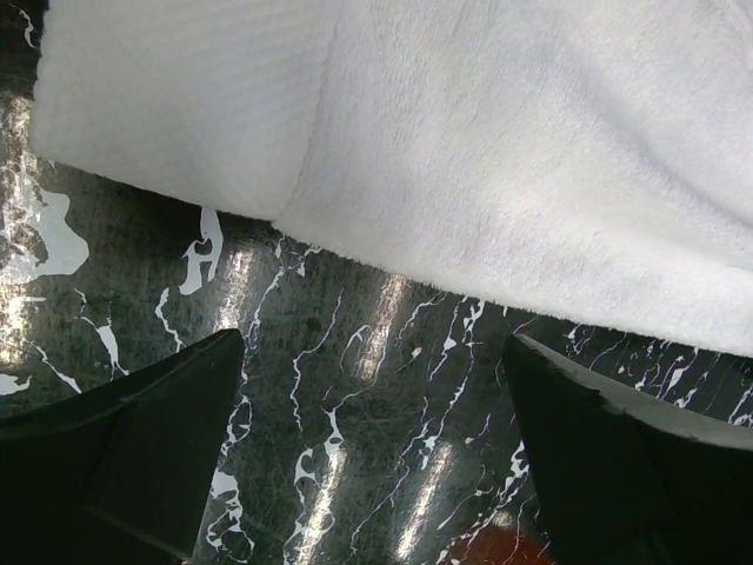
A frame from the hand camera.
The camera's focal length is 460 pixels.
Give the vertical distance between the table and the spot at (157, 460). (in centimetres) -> 10.1 centimetres
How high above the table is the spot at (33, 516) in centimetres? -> 12.5 centimetres
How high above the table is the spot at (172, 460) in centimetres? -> 9.7 centimetres
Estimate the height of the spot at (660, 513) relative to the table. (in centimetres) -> 15.7 centimetres
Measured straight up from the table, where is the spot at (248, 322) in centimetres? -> 0.0 centimetres
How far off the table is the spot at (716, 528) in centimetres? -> 16.5 centimetres
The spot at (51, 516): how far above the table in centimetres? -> 12.3 centimetres
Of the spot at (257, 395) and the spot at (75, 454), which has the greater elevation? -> the spot at (75, 454)
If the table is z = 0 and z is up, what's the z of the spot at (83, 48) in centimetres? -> 1.7 centimetres
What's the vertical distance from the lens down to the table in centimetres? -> 18.4 centimetres
